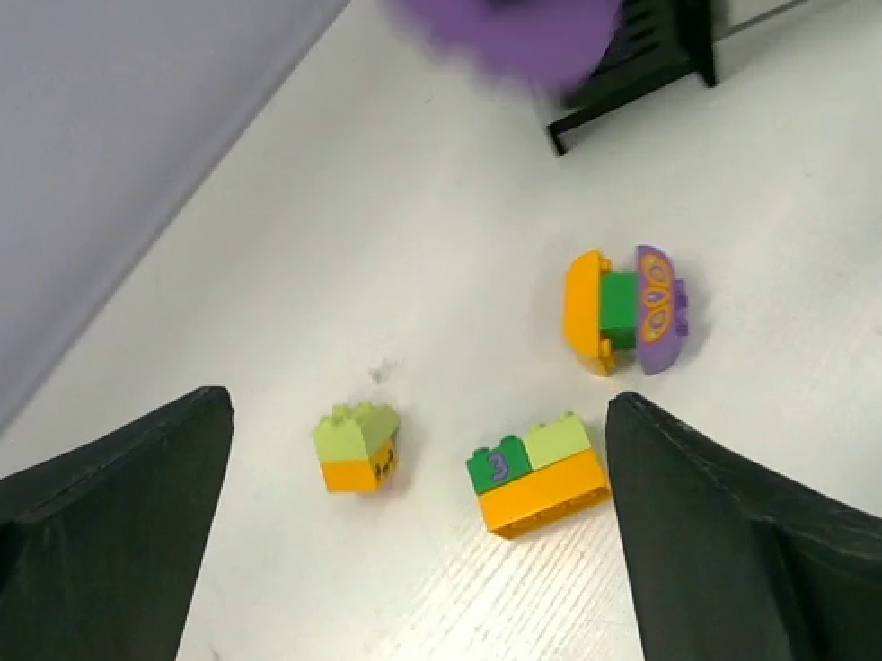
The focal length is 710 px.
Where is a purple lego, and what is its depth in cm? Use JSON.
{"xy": [663, 300], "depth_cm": 35.7}
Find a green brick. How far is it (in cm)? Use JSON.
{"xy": [500, 466], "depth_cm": 35.6}
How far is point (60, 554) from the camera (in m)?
0.085
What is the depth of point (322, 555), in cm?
41.0
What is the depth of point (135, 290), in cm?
56.6
